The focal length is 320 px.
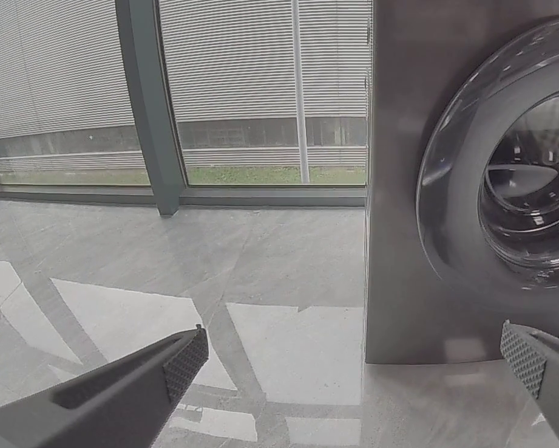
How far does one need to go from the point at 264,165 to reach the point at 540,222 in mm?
1021

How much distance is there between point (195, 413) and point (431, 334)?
50.7 cm

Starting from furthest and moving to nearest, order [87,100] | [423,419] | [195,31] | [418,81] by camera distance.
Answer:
[87,100]
[195,31]
[423,419]
[418,81]

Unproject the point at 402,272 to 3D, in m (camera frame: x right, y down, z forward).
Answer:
(0.193, 0.081, 0.479)

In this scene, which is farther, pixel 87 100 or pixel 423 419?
pixel 87 100

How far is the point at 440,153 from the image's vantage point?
12.77 inches

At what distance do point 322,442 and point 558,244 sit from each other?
56.4cm

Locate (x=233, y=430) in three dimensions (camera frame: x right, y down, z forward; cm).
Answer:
(-10.4, 41.2, 59.0)

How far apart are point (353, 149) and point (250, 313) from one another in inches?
27.93

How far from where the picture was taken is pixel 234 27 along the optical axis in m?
0.991

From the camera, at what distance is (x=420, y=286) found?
489 mm

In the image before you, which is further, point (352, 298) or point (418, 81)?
point (352, 298)

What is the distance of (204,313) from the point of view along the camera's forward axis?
0.864 metres

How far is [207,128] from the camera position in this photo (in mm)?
1242

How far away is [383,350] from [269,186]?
87.1cm

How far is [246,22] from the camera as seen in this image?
0.974 m

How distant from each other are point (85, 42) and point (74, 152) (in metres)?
0.554

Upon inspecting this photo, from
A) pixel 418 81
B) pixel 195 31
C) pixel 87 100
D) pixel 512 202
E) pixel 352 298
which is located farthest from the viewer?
pixel 87 100

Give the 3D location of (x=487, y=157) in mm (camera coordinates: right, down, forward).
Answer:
(256, -78, 329)

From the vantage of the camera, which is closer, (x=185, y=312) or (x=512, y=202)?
(x=512, y=202)

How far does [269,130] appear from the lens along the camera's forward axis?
3.910 ft

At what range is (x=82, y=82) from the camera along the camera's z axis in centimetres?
122.3

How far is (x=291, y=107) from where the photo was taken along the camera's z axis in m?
1.118
